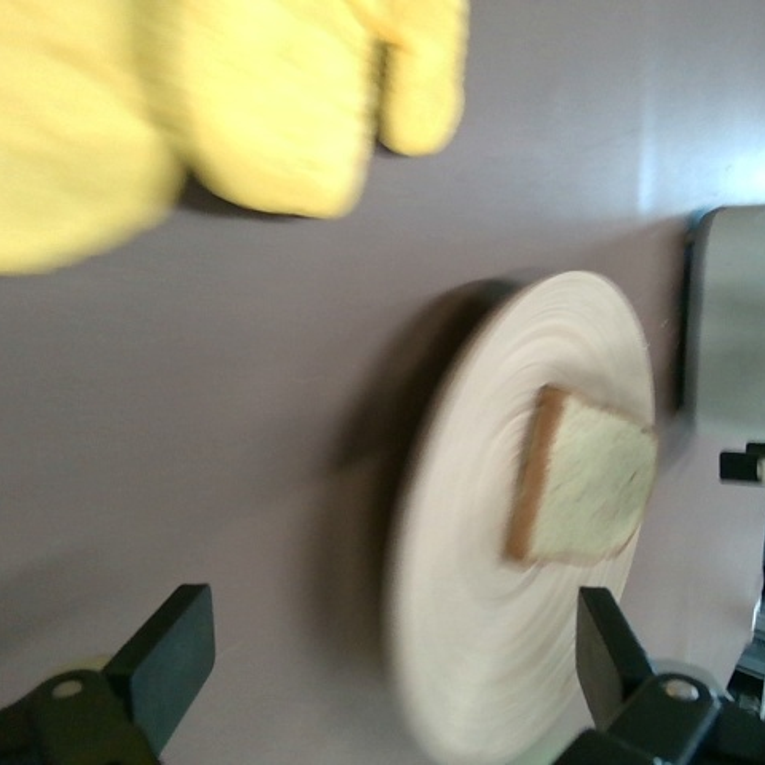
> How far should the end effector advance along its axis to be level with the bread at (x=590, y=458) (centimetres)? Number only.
26
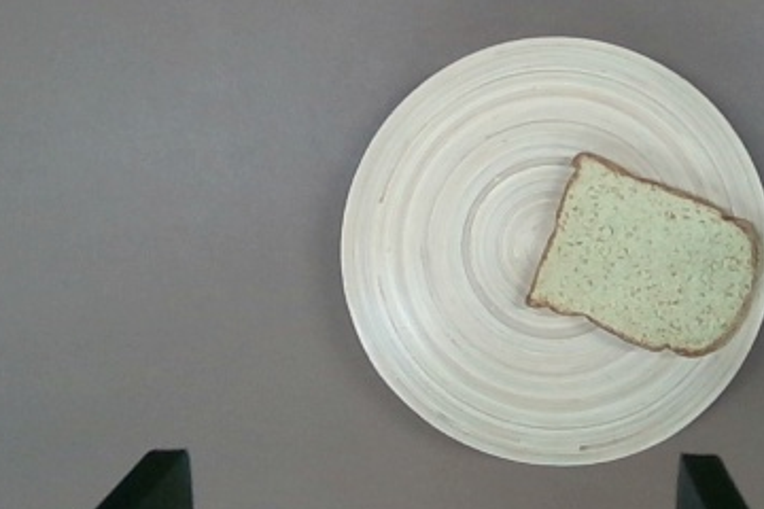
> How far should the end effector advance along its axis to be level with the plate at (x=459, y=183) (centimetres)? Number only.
44
